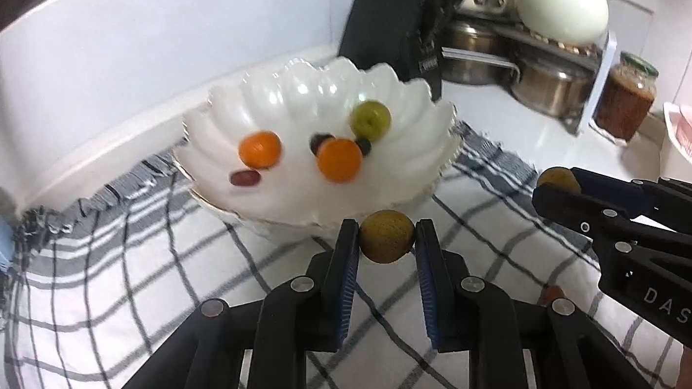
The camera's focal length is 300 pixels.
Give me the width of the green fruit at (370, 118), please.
Roughly 4.8cm
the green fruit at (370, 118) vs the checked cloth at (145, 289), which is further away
The green fruit
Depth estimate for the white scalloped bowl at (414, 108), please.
Roughly 35.7cm
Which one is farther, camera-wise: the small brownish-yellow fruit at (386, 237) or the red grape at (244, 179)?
The red grape
